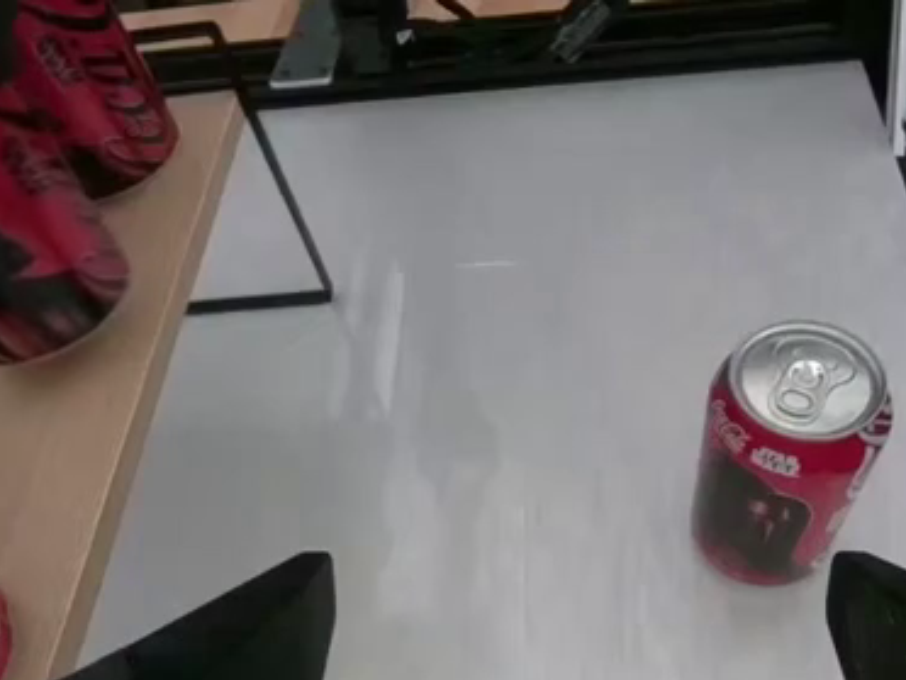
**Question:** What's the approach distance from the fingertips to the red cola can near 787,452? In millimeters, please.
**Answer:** It's 162 mm.

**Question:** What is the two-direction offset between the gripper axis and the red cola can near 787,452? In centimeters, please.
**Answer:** Move 9 cm to the right and 4 cm down.

